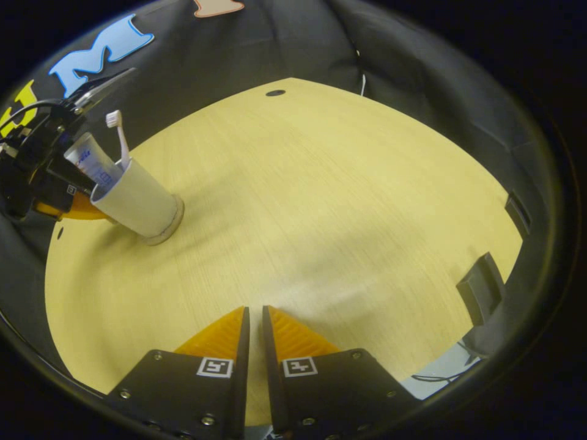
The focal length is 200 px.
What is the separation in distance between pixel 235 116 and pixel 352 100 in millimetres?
279

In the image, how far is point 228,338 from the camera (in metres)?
0.090

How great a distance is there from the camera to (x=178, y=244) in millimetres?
218

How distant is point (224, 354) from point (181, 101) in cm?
65.7

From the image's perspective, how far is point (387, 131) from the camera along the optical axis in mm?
282

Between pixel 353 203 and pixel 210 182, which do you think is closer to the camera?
pixel 353 203

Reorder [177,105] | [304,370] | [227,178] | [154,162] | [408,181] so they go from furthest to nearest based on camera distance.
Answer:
1. [177,105]
2. [154,162]
3. [227,178]
4. [408,181]
5. [304,370]

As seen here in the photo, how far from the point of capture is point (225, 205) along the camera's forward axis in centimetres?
24.2

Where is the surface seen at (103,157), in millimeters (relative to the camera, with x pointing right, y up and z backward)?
(-203, 83, -128)

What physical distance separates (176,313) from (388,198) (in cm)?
28.1

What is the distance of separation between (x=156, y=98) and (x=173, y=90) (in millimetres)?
56

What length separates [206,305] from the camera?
6.64 inches

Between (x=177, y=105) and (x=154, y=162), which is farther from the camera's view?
(x=177, y=105)

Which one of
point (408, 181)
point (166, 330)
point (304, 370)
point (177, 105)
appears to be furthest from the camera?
point (177, 105)

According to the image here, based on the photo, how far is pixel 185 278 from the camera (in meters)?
0.189

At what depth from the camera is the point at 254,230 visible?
214mm

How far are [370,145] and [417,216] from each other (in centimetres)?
14.3

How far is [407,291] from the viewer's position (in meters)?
0.152

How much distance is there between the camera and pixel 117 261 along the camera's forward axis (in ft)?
0.691

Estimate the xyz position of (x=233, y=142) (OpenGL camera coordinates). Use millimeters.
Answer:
(-104, 162, -323)

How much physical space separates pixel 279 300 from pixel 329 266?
0.196 ft

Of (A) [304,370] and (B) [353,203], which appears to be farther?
(B) [353,203]

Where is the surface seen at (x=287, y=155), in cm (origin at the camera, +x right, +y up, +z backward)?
(-0.7, 10.8, -27.6)
